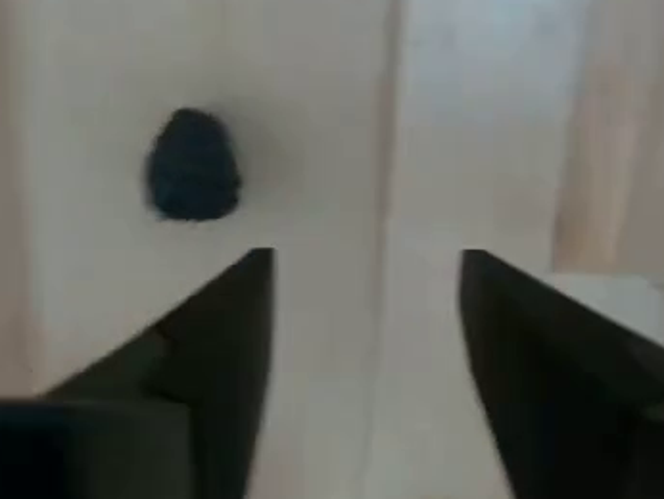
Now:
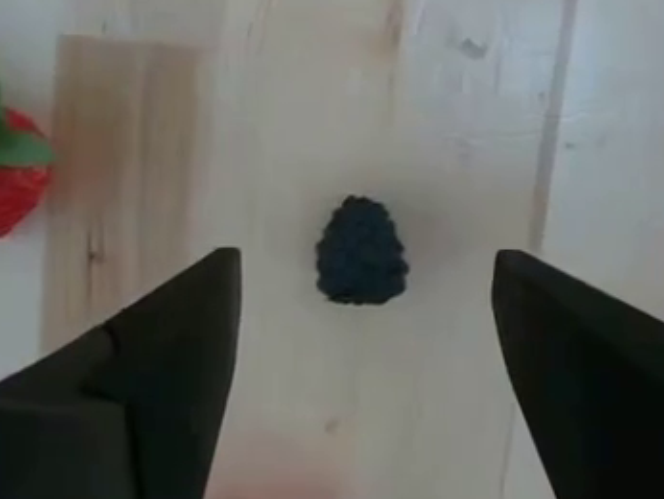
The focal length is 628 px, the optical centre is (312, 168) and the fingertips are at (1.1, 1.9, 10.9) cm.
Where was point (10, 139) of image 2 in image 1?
out of view
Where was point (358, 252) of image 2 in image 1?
[192, 168]
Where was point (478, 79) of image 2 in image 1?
out of view
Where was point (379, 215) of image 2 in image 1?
[211, 128]
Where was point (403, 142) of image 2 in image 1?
[236, 48]
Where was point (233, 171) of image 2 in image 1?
[55, 90]
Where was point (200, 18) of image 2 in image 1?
out of view
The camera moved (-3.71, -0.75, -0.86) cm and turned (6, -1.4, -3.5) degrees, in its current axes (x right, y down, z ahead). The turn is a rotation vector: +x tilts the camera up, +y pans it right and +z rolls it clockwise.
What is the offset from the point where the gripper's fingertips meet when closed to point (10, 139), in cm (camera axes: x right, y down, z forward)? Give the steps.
Same point in image 1: out of view, so can't triangulate
Estimated depth ≈ 14.6 cm
Right of the camera = (x - centre x) * depth / focal length = (10 - 312) * 14.6 / 628 = -7.0 cm
Down from the camera = (y - centre y) * depth / focal length = (139 - 168) * 14.6 / 628 = -0.7 cm
From the fingertips = (right, down, depth) - fingertips = (-7.0, -0.7, 14.6) - (1.1, 1.9, 10.9) = (-8.1, -2.6, 3.7) cm
Would the fingertips close on that exact spot? no
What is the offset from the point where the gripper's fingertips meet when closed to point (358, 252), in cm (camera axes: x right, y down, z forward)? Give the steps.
Same point in image 1: (192, 168)
Lens distortion: small
Without the rotation = (192, 168) rotated by (-6, 1.4, 3.5) degrees = (206, 227)
Disparity in x = 206 - 358 = -152 px
Pixels from centre = 206 - 312 = -106 px
Depth = (focal length * move right - pixels from centre * move ahead) / disparity = (628 * (-3.71) - (-106) * (-0.86)) / (-152) = (-2329.88 - 91.16) / (-152) = -2421.04 / (-152) = 15.9 cm
Right of the camera = (x - centre x) * depth / focal length = (358 - 312) * 15.9 / 628 = 1.2 cm
Down from the camera = (y - centre y) * depth / focal length = (252 - 168) * 15.9 / 628 = 2.1 cm
From the fingertips = (right, down, depth) - fingertips = (1.2, 2.1, 15.9) - (1.1, 1.9, 10.9) = (0.1, 0.2, 5.0) cm
Would the fingertips close on that exact spot? no
